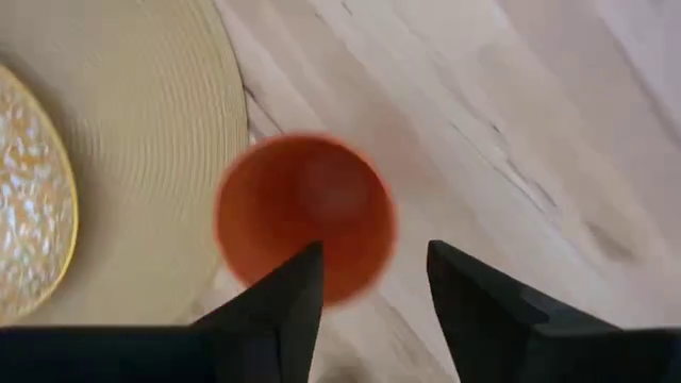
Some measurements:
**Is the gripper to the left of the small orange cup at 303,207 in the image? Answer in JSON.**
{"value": false}

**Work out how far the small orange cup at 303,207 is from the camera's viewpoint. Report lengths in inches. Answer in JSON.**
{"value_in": 8.7}

